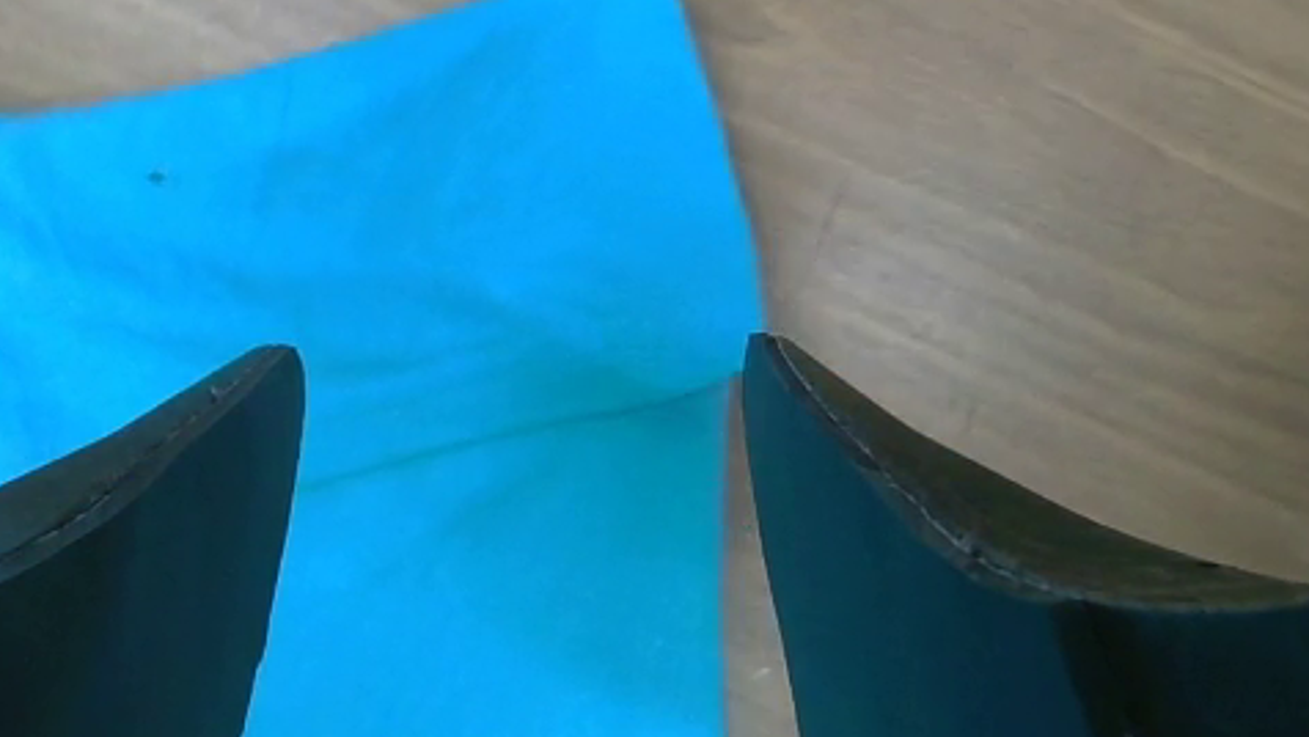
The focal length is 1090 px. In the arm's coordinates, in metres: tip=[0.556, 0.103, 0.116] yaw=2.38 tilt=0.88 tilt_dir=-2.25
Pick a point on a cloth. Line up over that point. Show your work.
Cloth: at (477, 204)
Where the gripper would land: (571, 317)
Offset right in the picture ≈ -0.020 m
Offset up in the picture ≈ 0.024 m
Picture right, in the arm's axes = (cos(yaw), sin(yaw)) = (cos(2.38), sin(2.38)) = (-0.724, 0.690)
Picture up, in the arm's axes = (-sin(yaw), cos(yaw)) = (-0.690, -0.724)
Move = offset right × picture right + offset up × picture up = -0.020 × (-0.724, 0.690) + 0.024 × (-0.690, -0.724) = (-0.002, -0.031) m
Target = tip + move = (0.556, 0.103) + (-0.002, -0.031) = (0.554, 0.072) m
Length of the move = √((-0.002)² + (-0.031)²) = 0.031 m
Lined up before the move (within 0.02 m)? 0.031 ≥ 0.02, so no
